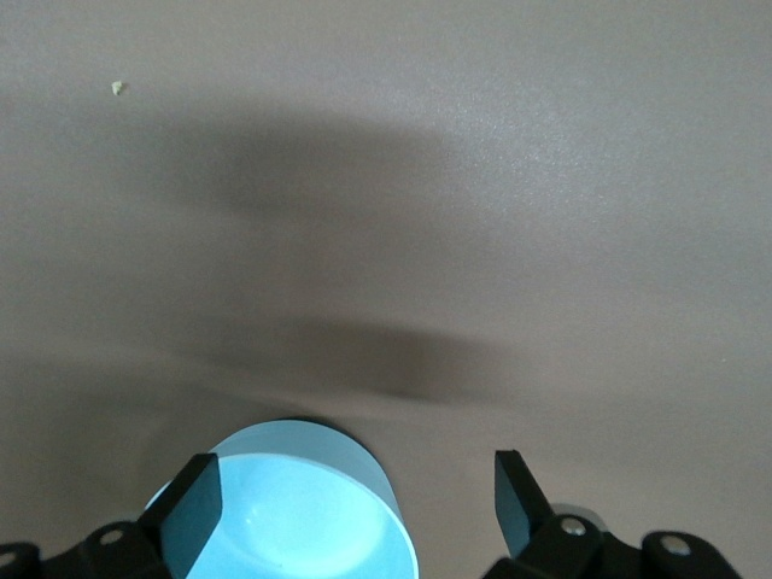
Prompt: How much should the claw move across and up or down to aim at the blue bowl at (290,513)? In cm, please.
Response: Left by 4 centimetres, down by 6 centimetres.

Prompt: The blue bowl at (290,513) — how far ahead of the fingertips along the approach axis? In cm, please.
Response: 7 centimetres.

